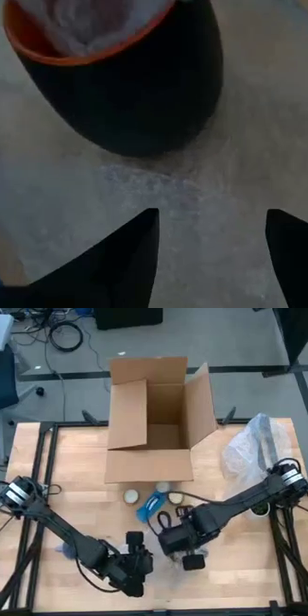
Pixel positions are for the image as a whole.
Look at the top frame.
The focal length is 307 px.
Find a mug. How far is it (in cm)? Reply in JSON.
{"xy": [126, 77], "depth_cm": 14.4}
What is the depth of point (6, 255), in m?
0.215
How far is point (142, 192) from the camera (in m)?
0.213
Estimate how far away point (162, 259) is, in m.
0.194
